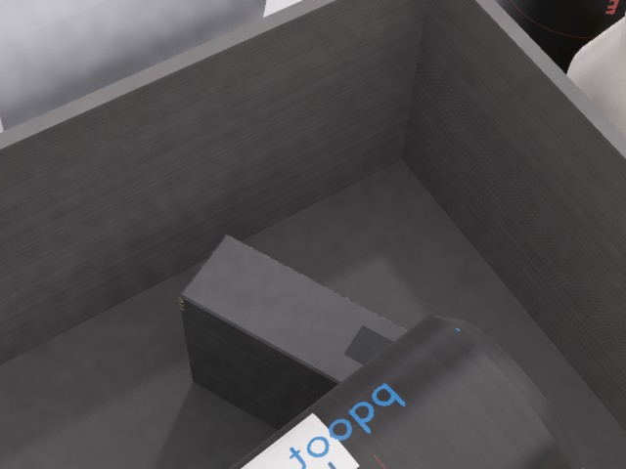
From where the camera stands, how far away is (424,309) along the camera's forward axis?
16.93 inches

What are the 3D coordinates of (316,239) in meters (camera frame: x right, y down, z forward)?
(0.001, 0.002, 0.446)

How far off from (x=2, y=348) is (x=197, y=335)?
82mm

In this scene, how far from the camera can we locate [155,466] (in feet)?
1.29

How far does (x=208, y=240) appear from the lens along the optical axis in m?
0.43

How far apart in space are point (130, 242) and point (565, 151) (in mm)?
159

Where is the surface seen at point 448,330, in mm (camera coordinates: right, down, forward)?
(36, 26, 289)

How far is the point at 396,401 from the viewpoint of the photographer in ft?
0.92

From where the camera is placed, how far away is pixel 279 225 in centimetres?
44.9

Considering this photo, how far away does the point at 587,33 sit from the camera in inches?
15.73

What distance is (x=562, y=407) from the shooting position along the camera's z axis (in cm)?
40.9

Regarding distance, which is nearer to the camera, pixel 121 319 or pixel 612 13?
pixel 612 13

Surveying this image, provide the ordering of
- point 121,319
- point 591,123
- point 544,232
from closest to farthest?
point 591,123
point 544,232
point 121,319

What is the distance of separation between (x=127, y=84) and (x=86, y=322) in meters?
0.12

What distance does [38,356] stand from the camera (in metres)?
0.41

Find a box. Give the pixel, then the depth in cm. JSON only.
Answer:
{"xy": [273, 333], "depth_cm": 34.7}

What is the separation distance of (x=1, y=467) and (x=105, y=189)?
110mm

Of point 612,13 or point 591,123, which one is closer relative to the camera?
point 591,123
